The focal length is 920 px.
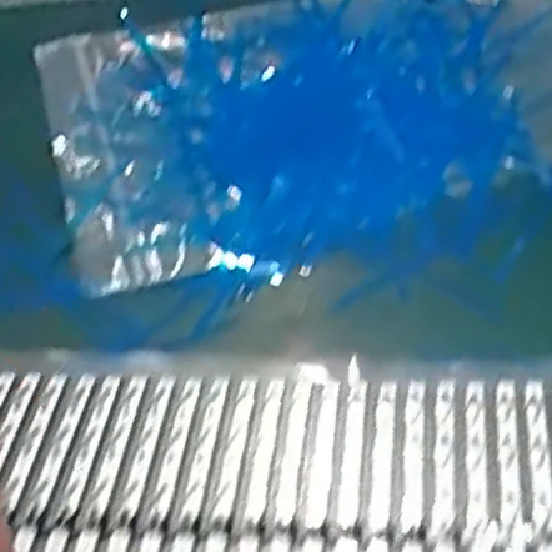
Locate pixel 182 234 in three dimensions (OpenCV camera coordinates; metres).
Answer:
(-0.026, -0.012, 0.257)

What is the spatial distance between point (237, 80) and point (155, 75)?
3.0cm

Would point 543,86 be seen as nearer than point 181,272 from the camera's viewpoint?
No

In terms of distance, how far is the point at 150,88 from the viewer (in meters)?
0.320

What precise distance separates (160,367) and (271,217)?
2.46 inches

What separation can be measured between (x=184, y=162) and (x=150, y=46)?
7.3 centimetres

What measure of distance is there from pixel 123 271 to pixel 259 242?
3.8 centimetres

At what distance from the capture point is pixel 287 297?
9.47 inches

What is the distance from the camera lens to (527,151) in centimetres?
26.4

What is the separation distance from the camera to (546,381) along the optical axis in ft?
0.675

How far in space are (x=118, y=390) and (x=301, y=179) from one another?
0.090m

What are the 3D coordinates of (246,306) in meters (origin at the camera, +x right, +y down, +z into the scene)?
(-0.007, 0.008, 0.238)

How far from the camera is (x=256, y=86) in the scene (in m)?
0.310

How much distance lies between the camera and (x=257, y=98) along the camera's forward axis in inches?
12.07

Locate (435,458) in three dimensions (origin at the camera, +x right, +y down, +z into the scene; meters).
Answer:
(0.034, 0.039, 0.196)

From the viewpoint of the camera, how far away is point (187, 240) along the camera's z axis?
25.7cm

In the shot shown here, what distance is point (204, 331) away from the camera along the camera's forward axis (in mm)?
232

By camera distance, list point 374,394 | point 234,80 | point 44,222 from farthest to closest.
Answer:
1. point 234,80
2. point 44,222
3. point 374,394

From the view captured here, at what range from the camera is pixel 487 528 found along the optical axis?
7.20 inches

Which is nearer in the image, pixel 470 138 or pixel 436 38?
pixel 470 138

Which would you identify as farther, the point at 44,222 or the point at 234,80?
the point at 234,80

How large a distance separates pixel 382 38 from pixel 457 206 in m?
0.093

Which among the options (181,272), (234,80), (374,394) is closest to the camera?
(374,394)
